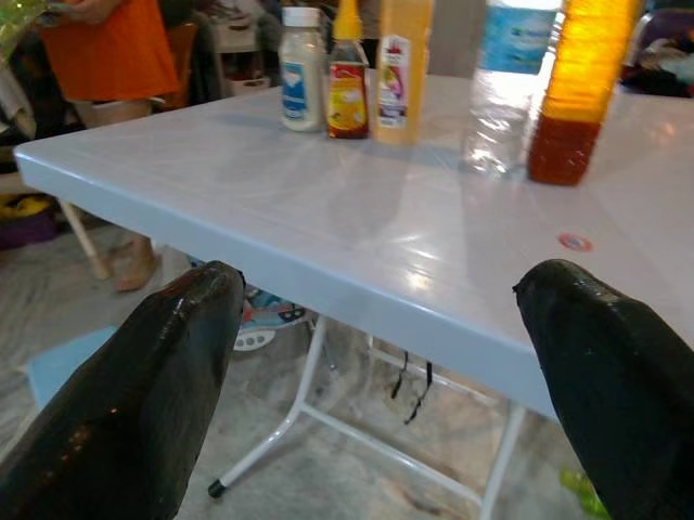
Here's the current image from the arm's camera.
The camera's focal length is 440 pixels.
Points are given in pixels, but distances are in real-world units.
est. distance pixel (412, 101) to pixel (361, 262)	26.5 centimeters
nearest to cam (pixel (184, 394)|pixel (412, 101))	pixel (184, 394)
pixel (361, 262) depth estimate	28.8 centimeters
depth separation pixel (420, 291) to pixel (249, 157)	19.0 centimeters
pixel (157, 161) distance from viewpoint	43.3 centimeters
